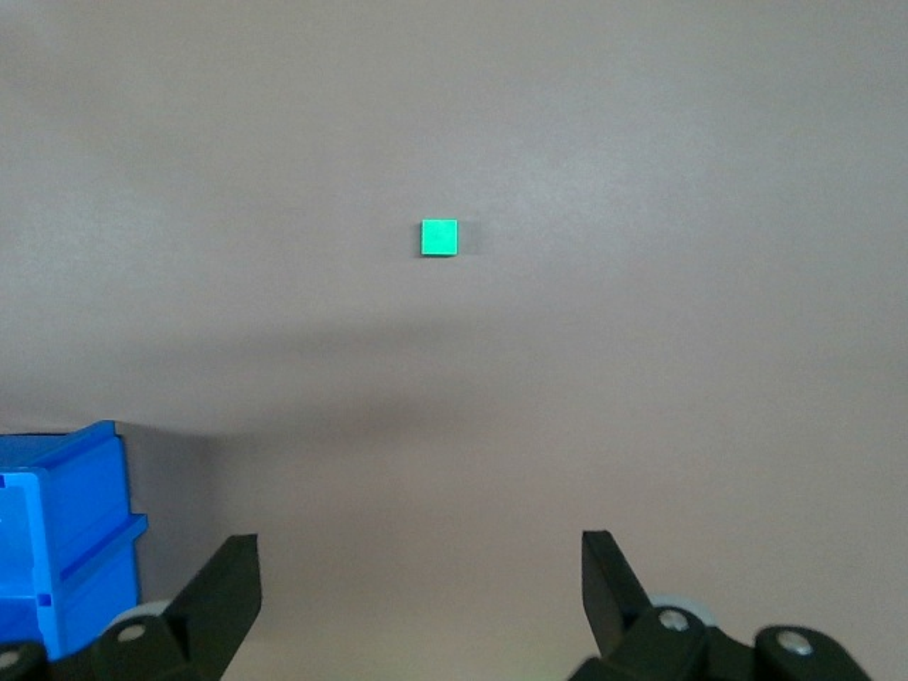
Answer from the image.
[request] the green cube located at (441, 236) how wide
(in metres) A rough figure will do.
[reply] The real width of the green cube located at (441, 236) is roughly 0.04 metres.
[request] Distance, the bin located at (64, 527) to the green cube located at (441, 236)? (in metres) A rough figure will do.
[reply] The bin located at (64, 527) and the green cube located at (441, 236) sit about 0.47 metres from each other.
